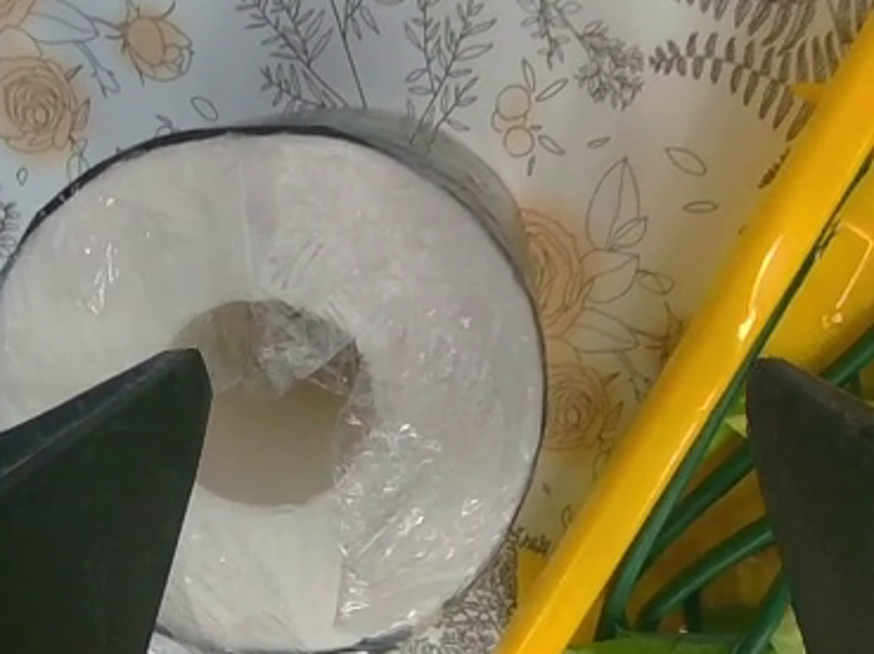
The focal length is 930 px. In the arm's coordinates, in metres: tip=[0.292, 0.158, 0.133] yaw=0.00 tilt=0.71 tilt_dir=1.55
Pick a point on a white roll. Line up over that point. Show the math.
White roll: at (349, 299)
Spot straight below the gripper: (472, 364)
Error right in the picture ≈ -0.021 m
Error up in the picture ≈ 0.011 m
Picture right, in the arm's axes = (cos(yaw), sin(yaw)) = (cos(0.00), sin(0.00)) = (1.000, 0.000)
Picture up, in the arm's axes = (-sin(yaw), cos(yaw)) = (0.000, 1.000)
Move = error right * picture right + error up * picture up = -0.021 * (1.000, 0.000) + 0.011 * (0.000, 1.000) = (-0.021, 0.011) m
Target = tip + move = (0.292, 0.158) + (-0.021, 0.011) = (0.271, 0.169) m
Distance to move = sqrt((-0.021)^2 + 0.011^2) = 0.024 m
Already lined up (within 0.02 m)? 0.024 >= 0.02, so no
